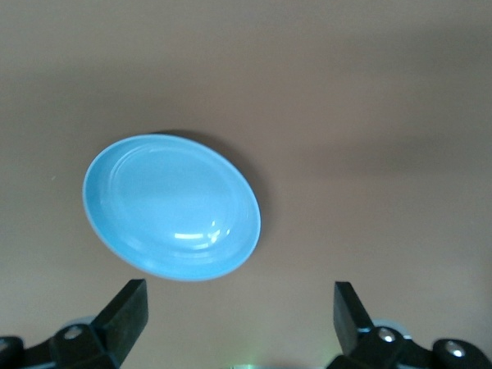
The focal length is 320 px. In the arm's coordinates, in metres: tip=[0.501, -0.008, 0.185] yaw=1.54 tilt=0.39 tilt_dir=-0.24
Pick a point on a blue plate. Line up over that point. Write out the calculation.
Blue plate: at (168, 204)
Where the gripper would land: (267, 143)
Gap right in the image ≈ -0.116 m
Gap up in the image ≈ -0.078 m
Image right, in the arm's axes = (cos(yaw), sin(yaw)) = (cos(1.54), sin(1.54)) = (0.031, 1.000)
Image up, in the arm's axes = (-sin(yaw), cos(yaw)) = (-1.000, 0.031)
Move = gap right × image right + gap up × image up = -0.116 × (0.031, 1.000) + (-0.078) × (-1.000, 0.031) = (0.074, -0.118) m
Goal = tip + move = (0.501, -0.008) + (0.074, -0.118) = (0.575, -0.126) m
Distance to move = √(0.074² + (-0.118)²) = 0.139 m
Lined up already (within 0.02 m)? 0.139 ≥ 0.02, so no
